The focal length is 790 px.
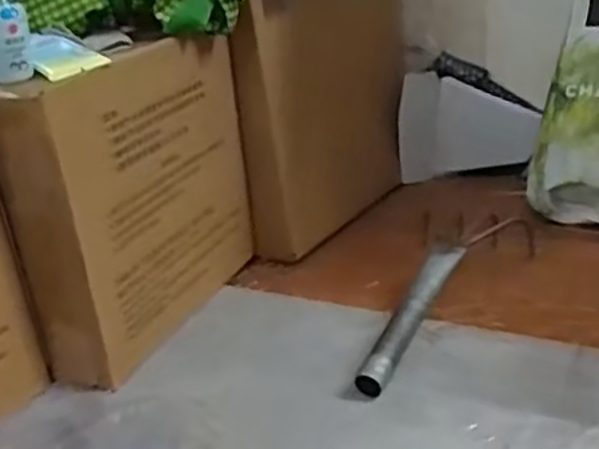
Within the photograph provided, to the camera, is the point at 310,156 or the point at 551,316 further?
the point at 310,156

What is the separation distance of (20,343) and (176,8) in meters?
0.335

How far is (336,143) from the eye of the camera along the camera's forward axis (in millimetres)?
971

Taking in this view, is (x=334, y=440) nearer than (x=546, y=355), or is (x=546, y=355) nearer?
(x=334, y=440)

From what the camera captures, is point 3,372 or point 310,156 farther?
point 310,156

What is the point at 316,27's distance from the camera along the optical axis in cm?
89.2

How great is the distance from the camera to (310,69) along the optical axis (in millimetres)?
895

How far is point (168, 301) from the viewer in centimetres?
76.2

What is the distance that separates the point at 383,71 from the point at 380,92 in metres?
0.030

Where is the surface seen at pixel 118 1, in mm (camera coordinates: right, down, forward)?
(-174, -214, 748)

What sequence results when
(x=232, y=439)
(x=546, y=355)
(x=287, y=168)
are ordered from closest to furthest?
1. (x=232, y=439)
2. (x=546, y=355)
3. (x=287, y=168)

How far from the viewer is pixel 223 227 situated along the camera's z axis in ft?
2.788

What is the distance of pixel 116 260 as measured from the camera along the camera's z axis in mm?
684

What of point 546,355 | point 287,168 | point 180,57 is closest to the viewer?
point 546,355

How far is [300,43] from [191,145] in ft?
0.611

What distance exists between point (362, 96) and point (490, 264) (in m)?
0.288

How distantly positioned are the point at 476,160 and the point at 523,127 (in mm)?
74

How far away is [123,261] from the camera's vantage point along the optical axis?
69.3 centimetres

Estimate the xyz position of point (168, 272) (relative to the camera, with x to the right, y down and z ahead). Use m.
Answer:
(-0.127, 0.046, 0.760)

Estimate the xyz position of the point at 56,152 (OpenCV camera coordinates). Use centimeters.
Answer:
(-18.9, -5.6, 60.6)

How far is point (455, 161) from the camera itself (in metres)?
1.097

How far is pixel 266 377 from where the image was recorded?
67.1 cm

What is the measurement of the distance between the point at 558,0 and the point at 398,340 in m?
0.545
